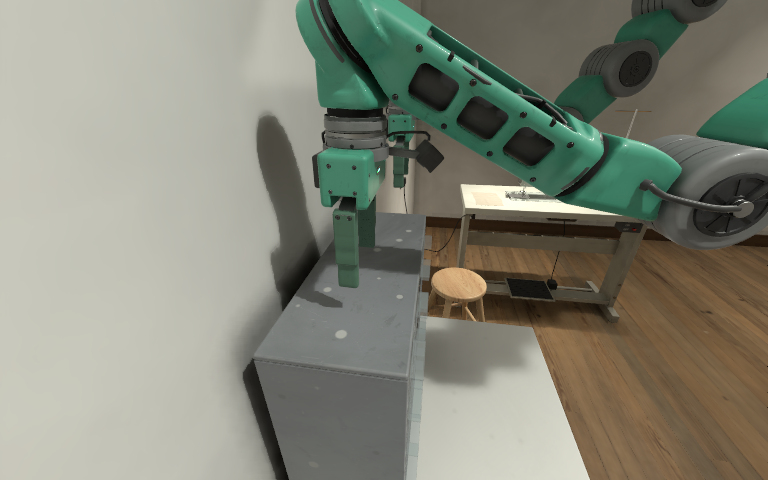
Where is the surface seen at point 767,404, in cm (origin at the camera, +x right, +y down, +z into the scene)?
(186.9, 80.2, 146.6)

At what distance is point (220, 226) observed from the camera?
11.49 inches

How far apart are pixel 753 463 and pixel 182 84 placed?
2.221 meters

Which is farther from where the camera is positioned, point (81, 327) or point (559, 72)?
point (559, 72)

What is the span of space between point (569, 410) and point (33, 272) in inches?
73.37

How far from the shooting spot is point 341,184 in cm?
28.2

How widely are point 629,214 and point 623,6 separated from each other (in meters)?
3.041

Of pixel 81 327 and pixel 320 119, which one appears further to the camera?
pixel 320 119

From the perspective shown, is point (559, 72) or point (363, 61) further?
point (559, 72)

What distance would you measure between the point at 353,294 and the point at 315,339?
0.278ft

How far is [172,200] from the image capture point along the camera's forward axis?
0.236 m

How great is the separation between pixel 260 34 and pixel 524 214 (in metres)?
1.675

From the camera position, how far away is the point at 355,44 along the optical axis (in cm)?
24.4

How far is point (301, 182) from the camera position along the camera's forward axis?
0.464 meters

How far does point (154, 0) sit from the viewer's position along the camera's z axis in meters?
0.210

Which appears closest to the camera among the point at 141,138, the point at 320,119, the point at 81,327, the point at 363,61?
the point at 81,327

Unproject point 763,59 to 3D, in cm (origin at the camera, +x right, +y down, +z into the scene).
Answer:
(285.9, -136.0, 226.6)

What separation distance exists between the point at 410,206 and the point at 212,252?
2589mm

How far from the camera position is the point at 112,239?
0.193 meters

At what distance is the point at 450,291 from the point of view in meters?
1.556

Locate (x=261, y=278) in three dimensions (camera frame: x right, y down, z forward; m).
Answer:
(-0.151, 0.047, 0.370)

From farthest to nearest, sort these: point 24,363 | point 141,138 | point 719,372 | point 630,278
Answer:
point 630,278 > point 719,372 > point 141,138 > point 24,363

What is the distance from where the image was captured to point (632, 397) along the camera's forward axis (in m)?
1.505
